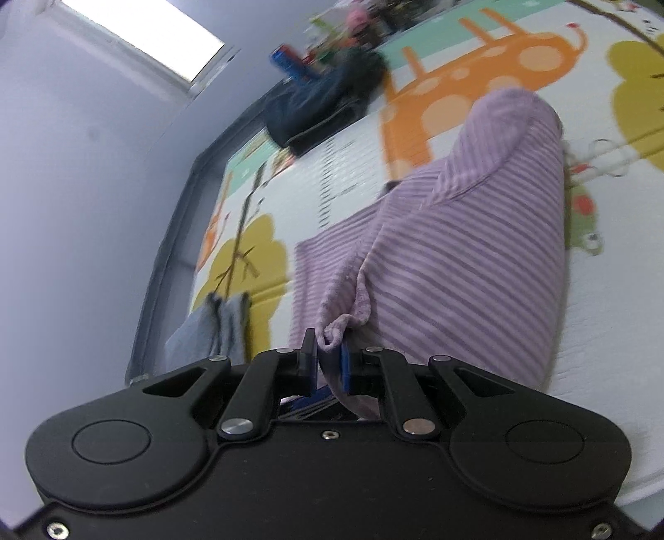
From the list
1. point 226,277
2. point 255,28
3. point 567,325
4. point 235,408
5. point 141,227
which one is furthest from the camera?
point 141,227

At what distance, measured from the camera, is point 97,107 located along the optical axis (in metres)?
1.189

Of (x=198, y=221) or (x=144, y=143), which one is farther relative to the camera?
(x=198, y=221)

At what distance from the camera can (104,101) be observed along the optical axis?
1217 millimetres

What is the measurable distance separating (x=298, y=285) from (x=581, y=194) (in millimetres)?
340

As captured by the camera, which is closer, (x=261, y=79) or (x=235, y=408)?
(x=235, y=408)

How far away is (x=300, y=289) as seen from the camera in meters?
0.381

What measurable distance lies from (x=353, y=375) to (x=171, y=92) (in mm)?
2023

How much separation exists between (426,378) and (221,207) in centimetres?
83.8

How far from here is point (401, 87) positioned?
49.3cm

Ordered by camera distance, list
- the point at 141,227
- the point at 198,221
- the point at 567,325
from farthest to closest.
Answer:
the point at 198,221 → the point at 141,227 → the point at 567,325

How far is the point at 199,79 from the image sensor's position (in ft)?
4.906

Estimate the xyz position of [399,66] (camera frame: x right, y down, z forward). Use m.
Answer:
(0.139, -0.403, 0.535)

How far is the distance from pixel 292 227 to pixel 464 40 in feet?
1.605

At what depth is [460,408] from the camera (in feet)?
0.204

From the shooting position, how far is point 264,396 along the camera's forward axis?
66 millimetres

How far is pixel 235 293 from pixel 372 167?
32.0cm

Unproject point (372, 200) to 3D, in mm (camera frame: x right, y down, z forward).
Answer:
(54, -81, 399)

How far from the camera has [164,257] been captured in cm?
151.8

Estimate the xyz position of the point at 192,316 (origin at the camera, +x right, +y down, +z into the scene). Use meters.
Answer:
(-0.222, 0.086, 0.453)

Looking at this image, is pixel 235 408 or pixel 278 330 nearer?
pixel 235 408

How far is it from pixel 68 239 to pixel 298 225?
1.313 metres

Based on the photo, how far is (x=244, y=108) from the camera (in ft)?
5.275
